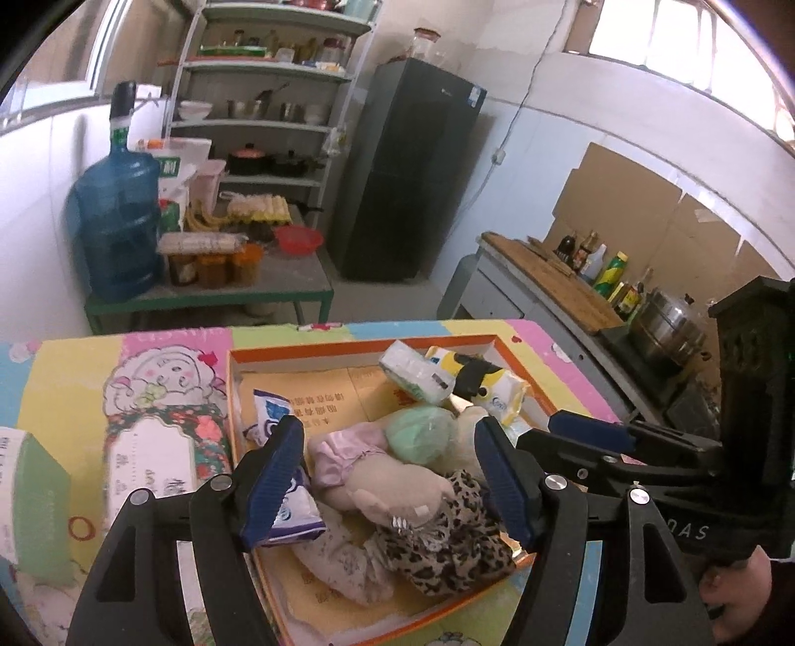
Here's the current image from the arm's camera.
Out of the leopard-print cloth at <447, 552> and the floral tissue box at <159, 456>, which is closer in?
The floral tissue box
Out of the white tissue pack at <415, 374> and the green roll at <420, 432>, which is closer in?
The green roll
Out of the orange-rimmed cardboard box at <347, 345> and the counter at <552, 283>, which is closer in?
The orange-rimmed cardboard box
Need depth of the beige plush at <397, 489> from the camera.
14.4cm
